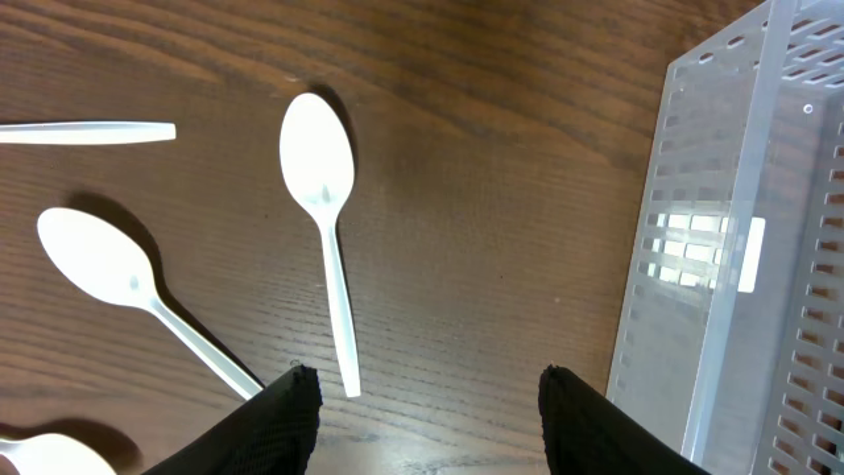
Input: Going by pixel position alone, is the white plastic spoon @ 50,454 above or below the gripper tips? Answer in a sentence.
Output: The white plastic spoon @ 50,454 appears below the gripper tips in the picture.
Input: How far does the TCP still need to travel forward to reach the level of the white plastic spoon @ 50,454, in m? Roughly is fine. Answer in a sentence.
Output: Depth-wise, along the approach, the white plastic spoon @ 50,454 lies in front of the fingers by 0.09 m.
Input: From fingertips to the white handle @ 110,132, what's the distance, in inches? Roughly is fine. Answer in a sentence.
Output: From the end effector fingertips to the white handle @ 110,132 it is 9 in.
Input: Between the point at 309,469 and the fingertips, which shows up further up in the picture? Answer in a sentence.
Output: The fingertips are further up in the picture.
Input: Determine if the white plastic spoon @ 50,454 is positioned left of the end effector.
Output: Yes
